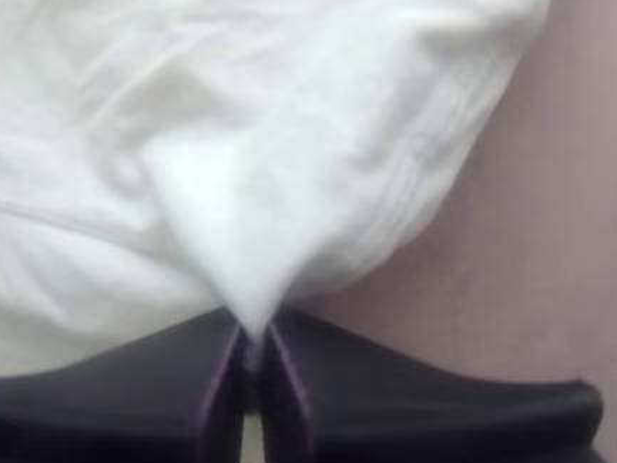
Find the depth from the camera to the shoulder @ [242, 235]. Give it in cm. 10.5 centimeters
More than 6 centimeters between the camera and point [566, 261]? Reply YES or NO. YES
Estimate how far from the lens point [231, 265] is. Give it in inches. 4.1 inches
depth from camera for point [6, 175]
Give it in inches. 5.1 inches
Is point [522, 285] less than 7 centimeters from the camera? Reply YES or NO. NO
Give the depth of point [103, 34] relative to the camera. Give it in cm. 12.6 centimeters
